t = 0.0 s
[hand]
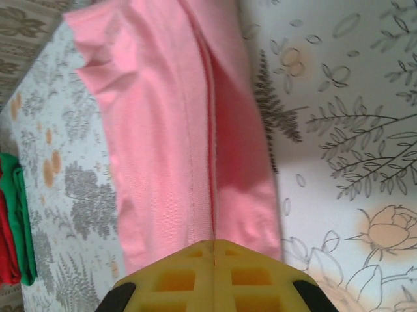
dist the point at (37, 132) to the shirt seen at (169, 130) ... 316 millimetres
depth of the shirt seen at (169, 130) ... 152 millimetres
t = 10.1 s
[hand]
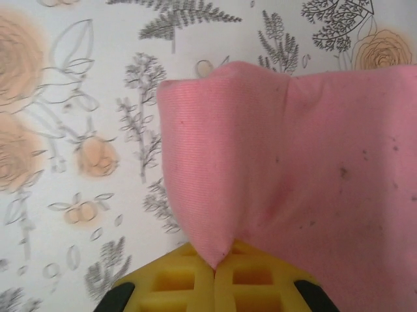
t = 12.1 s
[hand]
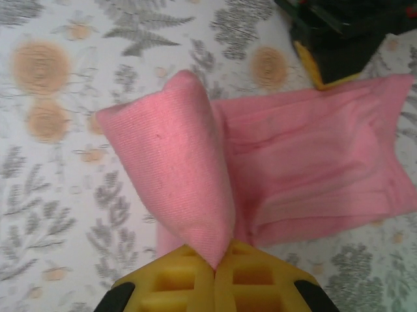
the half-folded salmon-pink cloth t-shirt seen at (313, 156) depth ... 255 millimetres
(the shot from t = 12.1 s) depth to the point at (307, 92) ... 254 millimetres
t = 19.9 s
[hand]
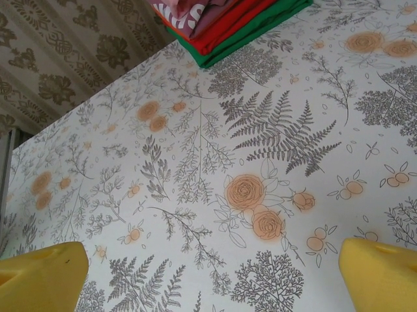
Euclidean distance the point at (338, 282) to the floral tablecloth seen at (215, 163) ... 161 millimetres
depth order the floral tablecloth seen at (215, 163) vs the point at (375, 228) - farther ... the floral tablecloth seen at (215, 163)
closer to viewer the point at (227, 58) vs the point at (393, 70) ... the point at (393, 70)
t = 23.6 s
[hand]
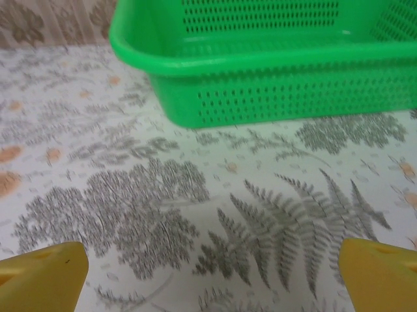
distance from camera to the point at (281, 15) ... 386 millimetres
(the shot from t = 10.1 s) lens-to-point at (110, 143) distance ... 117 millimetres
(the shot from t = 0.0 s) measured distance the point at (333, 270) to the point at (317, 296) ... 68 millimetres
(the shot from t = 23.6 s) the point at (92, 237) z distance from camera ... 193 millimetres
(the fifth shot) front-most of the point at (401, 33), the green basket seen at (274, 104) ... the green basket seen at (274, 104)
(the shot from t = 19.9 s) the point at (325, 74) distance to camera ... 303 millimetres
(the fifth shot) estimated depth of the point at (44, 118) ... 283 millimetres
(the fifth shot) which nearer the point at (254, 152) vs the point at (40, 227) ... the point at (40, 227)
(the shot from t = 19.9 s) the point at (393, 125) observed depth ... 238 millimetres
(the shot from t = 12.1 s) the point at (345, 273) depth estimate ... 285 millimetres
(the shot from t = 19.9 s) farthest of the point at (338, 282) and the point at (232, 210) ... the point at (232, 210)
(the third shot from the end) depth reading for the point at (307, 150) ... 253 millimetres
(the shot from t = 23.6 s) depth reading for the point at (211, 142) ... 259 millimetres
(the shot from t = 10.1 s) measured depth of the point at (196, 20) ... 120 millimetres
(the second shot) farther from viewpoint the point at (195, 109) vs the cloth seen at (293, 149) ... the cloth seen at (293, 149)
